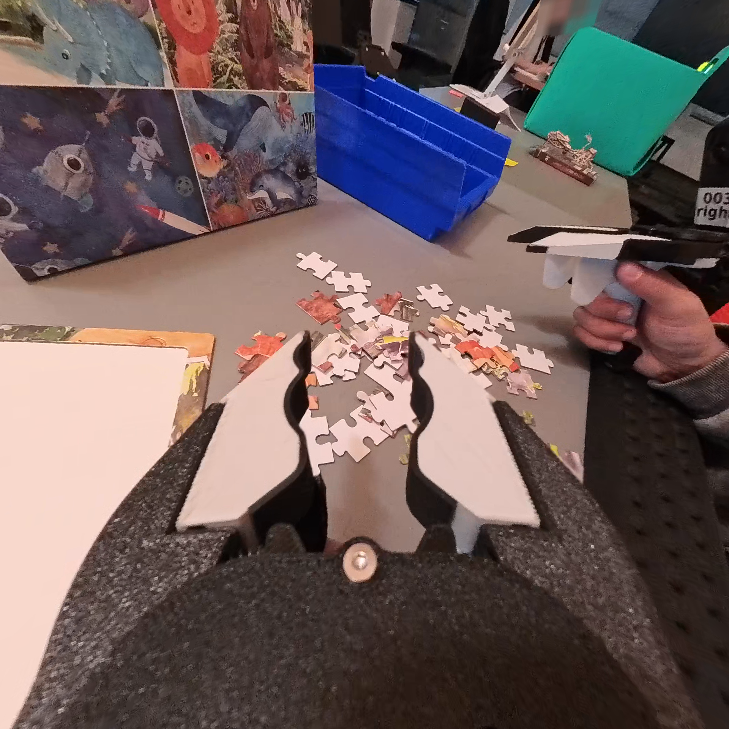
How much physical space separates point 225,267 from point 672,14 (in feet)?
20.795

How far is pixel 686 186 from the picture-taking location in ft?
14.302

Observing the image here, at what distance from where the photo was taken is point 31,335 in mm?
206

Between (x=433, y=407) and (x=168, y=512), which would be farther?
(x=433, y=407)

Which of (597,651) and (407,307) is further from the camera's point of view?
(407,307)

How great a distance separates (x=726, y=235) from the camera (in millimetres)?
242

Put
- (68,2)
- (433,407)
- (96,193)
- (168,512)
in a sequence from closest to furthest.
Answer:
1. (168,512)
2. (433,407)
3. (68,2)
4. (96,193)

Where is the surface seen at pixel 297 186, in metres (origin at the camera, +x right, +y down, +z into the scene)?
(-0.080, -0.213, 0.367)

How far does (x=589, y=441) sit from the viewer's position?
27.0 cm

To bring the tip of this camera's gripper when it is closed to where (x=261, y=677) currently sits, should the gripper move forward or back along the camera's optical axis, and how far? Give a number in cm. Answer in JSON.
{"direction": "back", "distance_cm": 11.3}

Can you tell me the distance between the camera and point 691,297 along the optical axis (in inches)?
9.83

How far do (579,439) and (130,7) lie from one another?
0.467m

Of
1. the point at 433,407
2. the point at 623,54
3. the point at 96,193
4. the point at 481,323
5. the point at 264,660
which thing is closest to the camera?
the point at 264,660

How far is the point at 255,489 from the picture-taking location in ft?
0.220

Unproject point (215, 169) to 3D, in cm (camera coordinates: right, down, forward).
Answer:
(-14.1, -18.5, 29.0)

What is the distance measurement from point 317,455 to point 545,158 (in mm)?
1077

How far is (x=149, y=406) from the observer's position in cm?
19.7

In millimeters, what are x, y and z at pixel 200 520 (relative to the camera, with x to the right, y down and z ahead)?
(-33, 31, 61)

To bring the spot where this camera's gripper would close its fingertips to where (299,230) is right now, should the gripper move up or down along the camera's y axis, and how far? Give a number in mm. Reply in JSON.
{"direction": "up", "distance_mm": 142}

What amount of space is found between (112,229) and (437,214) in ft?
1.112

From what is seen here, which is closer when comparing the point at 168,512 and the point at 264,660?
the point at 264,660

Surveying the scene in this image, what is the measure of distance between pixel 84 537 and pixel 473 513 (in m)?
0.192

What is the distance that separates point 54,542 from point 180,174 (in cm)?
28.2

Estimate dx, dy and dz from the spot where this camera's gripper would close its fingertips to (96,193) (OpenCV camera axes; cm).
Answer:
(-20.4, -11.6, 8.1)

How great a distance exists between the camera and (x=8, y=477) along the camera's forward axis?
0.519 feet

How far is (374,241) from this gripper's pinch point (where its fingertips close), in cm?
27.2

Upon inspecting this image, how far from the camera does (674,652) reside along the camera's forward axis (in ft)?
0.559
